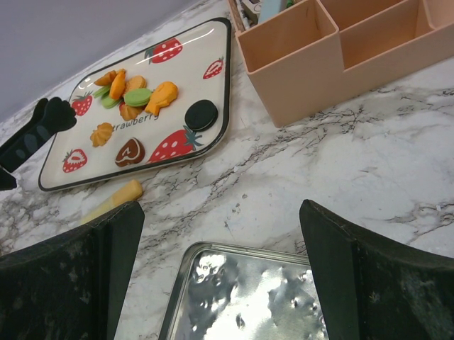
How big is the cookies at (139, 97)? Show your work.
Physical size ≈ 4.5 cm
Opposite edges: (123, 97), (150, 97)
Apparent size = 150 - 123 = 27 px
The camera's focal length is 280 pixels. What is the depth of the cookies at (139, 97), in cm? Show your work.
Depth = focal length · physical size / apparent size = 280 · 4.5 / 27 = 46.7 cm
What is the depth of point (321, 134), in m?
0.292
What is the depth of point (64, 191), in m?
0.446
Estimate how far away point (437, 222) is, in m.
0.214
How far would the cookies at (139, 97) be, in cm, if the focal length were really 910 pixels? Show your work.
Depth = focal length · physical size / apparent size = 910 · 4.5 / 27 = 151.7 cm
